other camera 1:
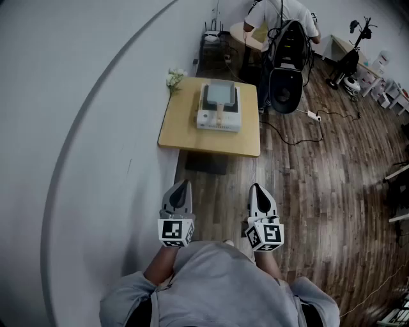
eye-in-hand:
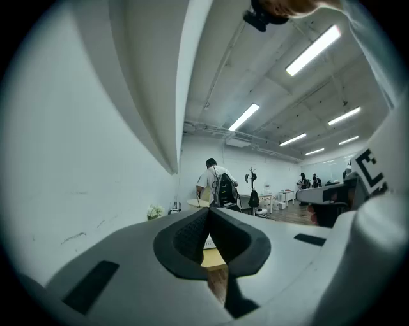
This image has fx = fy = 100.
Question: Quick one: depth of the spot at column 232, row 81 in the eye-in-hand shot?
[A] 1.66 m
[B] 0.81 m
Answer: A

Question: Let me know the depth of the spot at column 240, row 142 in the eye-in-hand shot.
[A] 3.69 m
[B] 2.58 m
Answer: A

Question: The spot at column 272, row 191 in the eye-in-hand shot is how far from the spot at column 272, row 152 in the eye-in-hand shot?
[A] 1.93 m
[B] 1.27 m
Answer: A

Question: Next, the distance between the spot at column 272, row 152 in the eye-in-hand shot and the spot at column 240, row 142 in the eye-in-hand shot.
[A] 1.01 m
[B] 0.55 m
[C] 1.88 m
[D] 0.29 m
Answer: C

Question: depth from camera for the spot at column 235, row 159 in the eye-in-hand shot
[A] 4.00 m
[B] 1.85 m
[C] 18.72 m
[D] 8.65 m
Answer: A

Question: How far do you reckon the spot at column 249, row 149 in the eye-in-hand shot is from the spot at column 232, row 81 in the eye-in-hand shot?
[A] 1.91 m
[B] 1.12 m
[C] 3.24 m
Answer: C

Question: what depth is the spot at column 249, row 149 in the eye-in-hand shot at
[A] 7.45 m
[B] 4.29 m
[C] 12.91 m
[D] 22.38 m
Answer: B

